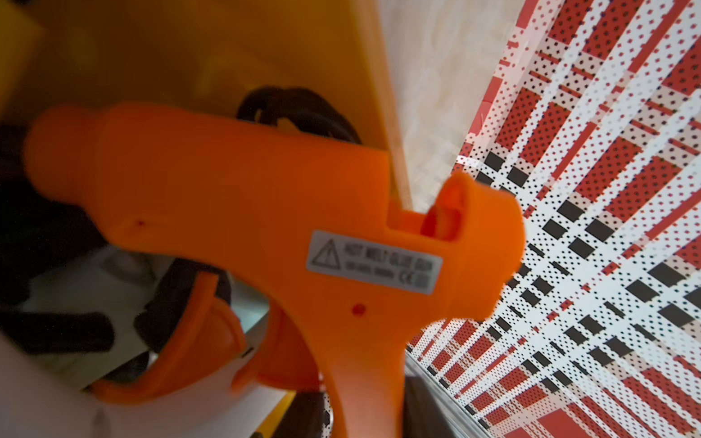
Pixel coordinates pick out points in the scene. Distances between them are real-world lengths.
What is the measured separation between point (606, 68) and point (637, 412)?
401 millimetres

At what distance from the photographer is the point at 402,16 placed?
15.5 centimetres

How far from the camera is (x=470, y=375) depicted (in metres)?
0.59

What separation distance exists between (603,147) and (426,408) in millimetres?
336

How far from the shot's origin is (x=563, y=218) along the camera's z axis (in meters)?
0.35

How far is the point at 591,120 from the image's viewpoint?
0.958 ft

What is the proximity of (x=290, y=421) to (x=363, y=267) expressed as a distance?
43 mm

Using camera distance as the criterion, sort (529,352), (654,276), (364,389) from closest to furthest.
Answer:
(364,389) → (654,276) → (529,352)

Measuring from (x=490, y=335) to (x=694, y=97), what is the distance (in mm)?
397

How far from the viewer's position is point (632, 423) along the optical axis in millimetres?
388

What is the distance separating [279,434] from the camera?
0.230 ft

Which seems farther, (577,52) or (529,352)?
(529,352)

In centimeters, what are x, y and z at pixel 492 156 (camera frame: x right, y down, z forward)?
(18.2, -7.4, 38.5)

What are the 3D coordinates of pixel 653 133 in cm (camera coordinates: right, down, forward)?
(27.0, -7.1, 26.2)

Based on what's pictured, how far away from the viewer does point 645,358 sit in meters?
0.34

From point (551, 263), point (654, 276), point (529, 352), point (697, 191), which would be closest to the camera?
point (697, 191)

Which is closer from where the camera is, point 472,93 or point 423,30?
point 423,30

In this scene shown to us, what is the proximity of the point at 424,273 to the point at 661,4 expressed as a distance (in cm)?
32.6

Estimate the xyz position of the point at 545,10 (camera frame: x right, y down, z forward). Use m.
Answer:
(0.184, -0.185, 0.282)

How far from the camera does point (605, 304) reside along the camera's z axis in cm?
35.4

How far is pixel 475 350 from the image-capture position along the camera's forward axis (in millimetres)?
558
